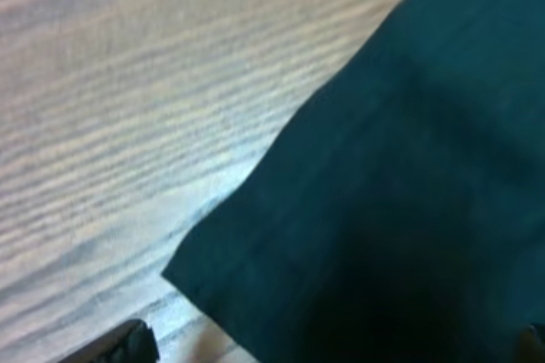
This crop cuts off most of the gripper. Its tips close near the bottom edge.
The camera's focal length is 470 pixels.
(1) How far above or below the gripper's pointing line does the black garment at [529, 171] sit in the in-hand camera?
Solution: Up: 1.0 cm
(2) Sideways, where's the black garment compared to the fingertips?
A: left: 6.3 cm
B: right: 6.3 cm
Solution: B: right: 6.3 cm
(3) Ignoring left-right and up-down, how far ahead of the fingers along the gripper's pointing direction is the black garment?
A: 22.6 cm
B: 6.5 cm
C: 14.9 cm
D: 9.9 cm
Solution: B: 6.5 cm
